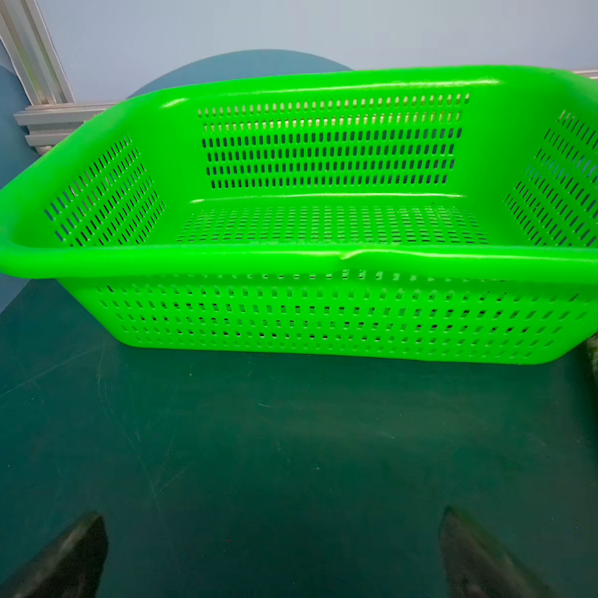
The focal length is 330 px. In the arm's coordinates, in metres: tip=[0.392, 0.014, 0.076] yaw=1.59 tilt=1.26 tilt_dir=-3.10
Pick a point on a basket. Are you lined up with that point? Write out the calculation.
Basket: at (438, 215)
Going straight down, the gripper lands at: (282, 565)
Error right in the picture: about 0.147 m
Error up in the picture: about 0.242 m
Picture right, in the arm's axes = (cos(yaw), sin(yaw)) = (cos(1.59), sin(1.59)) = (-0.019, 1.000)
Picture up, in the arm's axes = (-sin(yaw), cos(yaw)) = (-1.000, -0.019)
Move = error right * picture right + error up * picture up = 0.147 * (-0.019, 1.000) + 0.242 * (-1.000, -0.019) = (-0.245, 0.142) m
Goal = tip + move = (0.392, 0.014) + (-0.245, 0.142) = (0.147, 0.156) m
Length of the move = sqrt((-0.245)^2 + 0.142^2) = 0.283 m
Lined up (within 0.02 m)? 0.283 >= 0.02, so no
